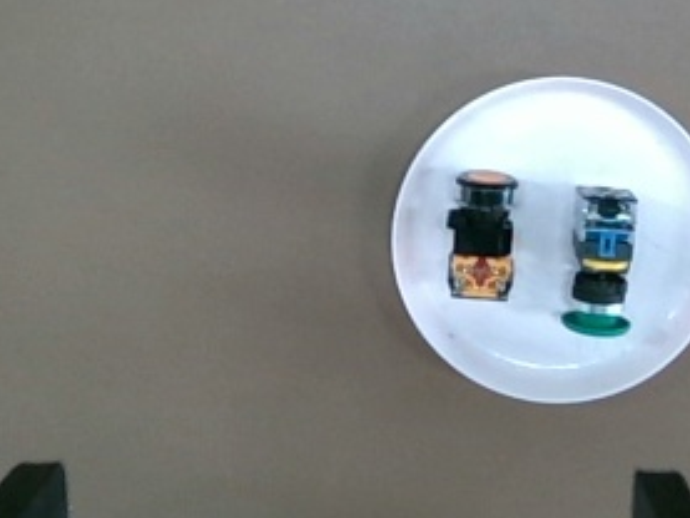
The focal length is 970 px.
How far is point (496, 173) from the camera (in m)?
0.542
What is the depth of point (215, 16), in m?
0.548
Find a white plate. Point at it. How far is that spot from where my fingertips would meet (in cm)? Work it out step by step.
Where the fingertips would meet: at (358, 494), depth ≈ 16.4 cm
White plate: at (561, 133), depth ≈ 54.1 cm
Forward = object depth − fingertip depth = 54.1 − 16.4 = 37.7 cm
Right of the fingertips ≈ 8.9 cm
Down from the fingertips ≈ -6.5 cm
Distance = √(forward² + right² + down²) = √(37.7² + 8.9² + (-6.5)²) = 39.3 cm
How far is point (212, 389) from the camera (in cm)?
57.8
